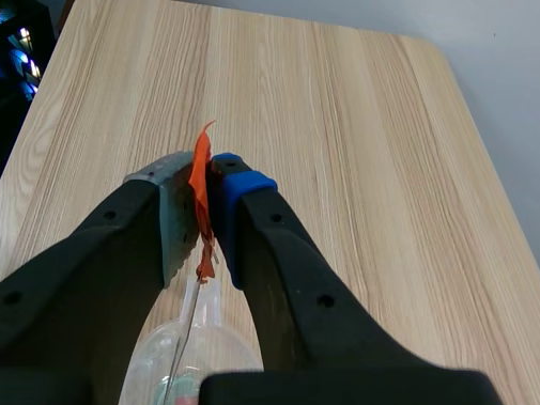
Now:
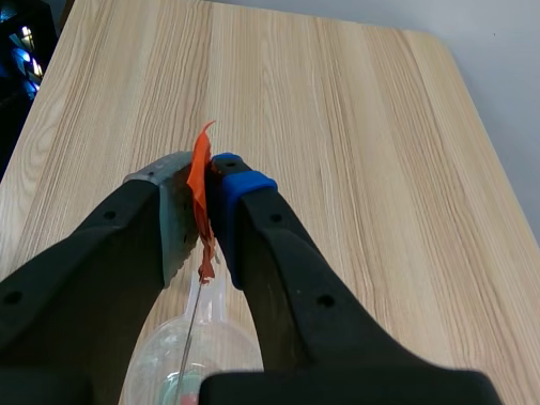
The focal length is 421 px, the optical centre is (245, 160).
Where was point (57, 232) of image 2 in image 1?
[53, 234]
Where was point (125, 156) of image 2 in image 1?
[122, 159]
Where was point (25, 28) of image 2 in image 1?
[23, 29]
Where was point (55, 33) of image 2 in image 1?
[53, 35]
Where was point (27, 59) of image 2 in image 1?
[25, 60]
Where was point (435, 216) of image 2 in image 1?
[429, 220]
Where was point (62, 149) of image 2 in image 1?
[59, 151]
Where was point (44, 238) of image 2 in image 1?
[41, 240]
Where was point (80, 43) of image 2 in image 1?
[78, 46]
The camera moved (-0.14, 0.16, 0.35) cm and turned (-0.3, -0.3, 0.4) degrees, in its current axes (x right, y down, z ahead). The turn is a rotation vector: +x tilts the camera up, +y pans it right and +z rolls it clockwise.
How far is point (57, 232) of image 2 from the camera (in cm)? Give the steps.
Match in image 1: (53, 234)
Lens distortion: small
Without the rotation = (53, 234) rotated by (0.3, 0.3, -0.4) degrees = (56, 233)
Parallax in x = 56 - 57 = -1 px, too small to triangulate
Estimated depth ≈ 40.8 cm
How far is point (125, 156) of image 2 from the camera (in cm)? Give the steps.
Match in image 1: (122, 159)
Lens distortion: small
Without the rotation = (122, 159) rotated by (0.3, 0.3, -0.4) degrees = (124, 158)
Parallax in y = 158 - 156 = 2 px, too small to triangulate
Estimated depth ≈ 47.1 cm
